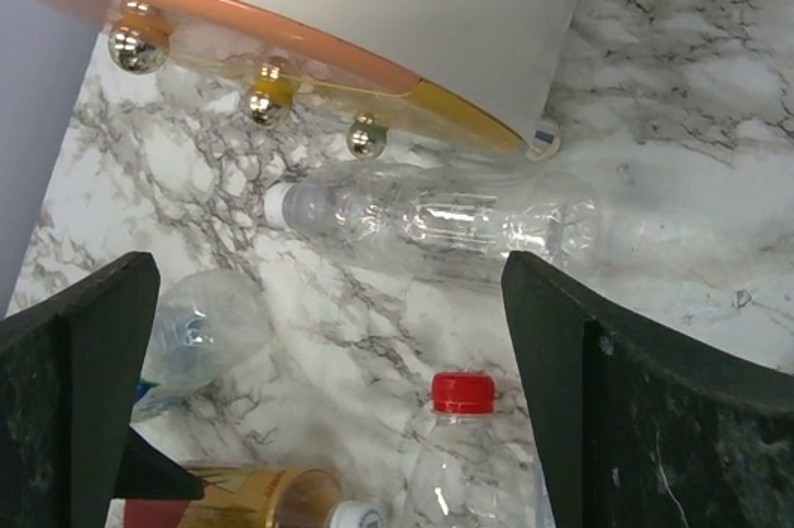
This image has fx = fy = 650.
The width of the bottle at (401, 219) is 67 mm.
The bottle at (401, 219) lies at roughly 415 mm from the camera.
